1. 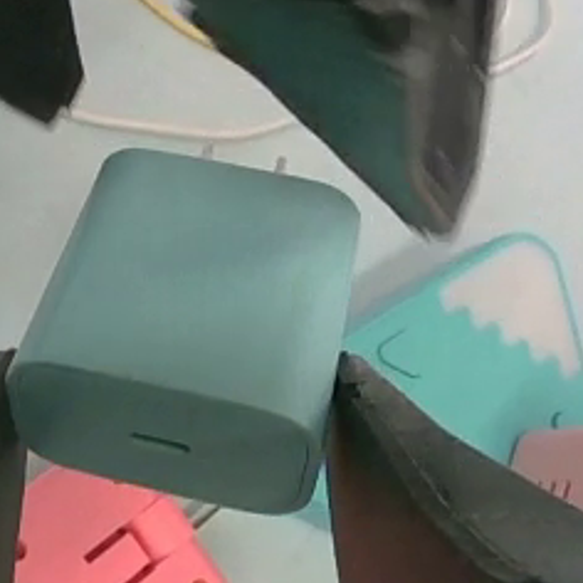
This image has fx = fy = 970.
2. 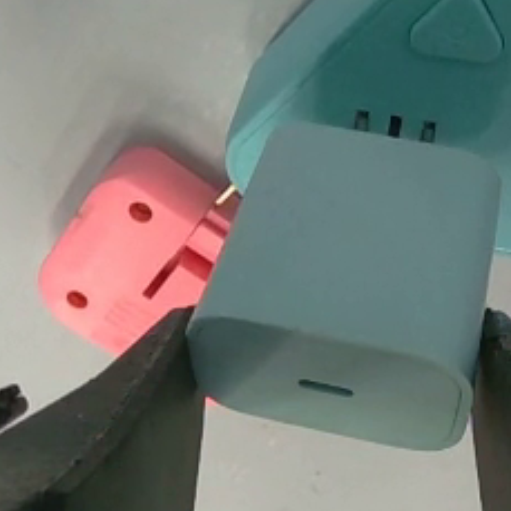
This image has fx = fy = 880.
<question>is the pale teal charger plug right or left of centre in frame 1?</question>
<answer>Left.</answer>
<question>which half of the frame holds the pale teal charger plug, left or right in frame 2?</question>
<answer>Right.</answer>
